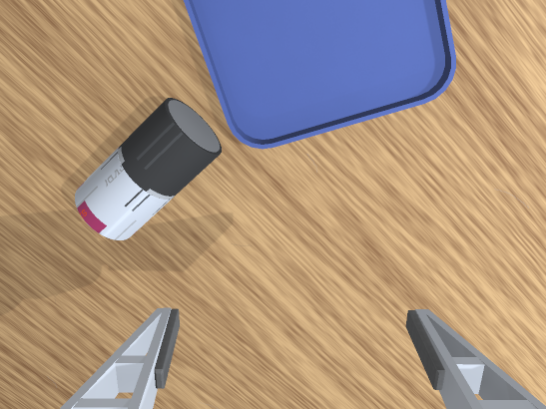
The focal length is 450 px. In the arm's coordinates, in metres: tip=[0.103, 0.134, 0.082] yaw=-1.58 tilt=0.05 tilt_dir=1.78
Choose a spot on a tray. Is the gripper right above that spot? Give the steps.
Tray: at (309, 0)
Spot straight below the gripper: (287, 179)
Offset right in the image ≈ 0.006 m
Offset up in the image ≈ 0.083 m
Image right, in the arm's axes = (cos(yaw), sin(yaw)) = (cos(-1.58), sin(-1.58)) = (-0.009, -1.000)
Image up, in the arm's axes = (-sin(yaw), cos(yaw)) = (1.000, -0.009)
Move = offset right × image right + offset up × image up = 0.006 × (-0.009, -1.000) + 0.083 × (1.000, -0.009) = (0.083, -0.007) m
New position = tip + move = (0.103, 0.134) + (0.083, -0.007) = (0.186, 0.127) m
Length of the move = √(0.083² + (-0.007)²) = 0.083 m
Lined up (within 0.02 m)? 0.083 ≥ 0.02, so no
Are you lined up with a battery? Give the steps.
Battery: at (147, 171)
Spot straight below the gripper: (287, 179)
Offset right in the image ≈ -0.059 m
Offset up in the image ≈ 0.015 m
Image right, in the arm's axes = (cos(yaw), sin(yaw)) = (cos(-1.58), sin(-1.58)) = (-0.009, -1.000)
Image up, in the arm's axes = (-sin(yaw), cos(yaw)) = (1.000, -0.009)
Move = offset right × image right + offset up × image up = -0.059 × (-0.009, -1.000) + 0.015 × (1.000, -0.009) = (0.016, 0.059) m
New position = tip + move = (0.103, 0.134) + (0.016, 0.059) = (0.119, 0.193) m
Length of the move = √(0.016² + 0.059²) = 0.061 m
Lined up (within 0.02 m)? 0.061 ≥ 0.02, so no
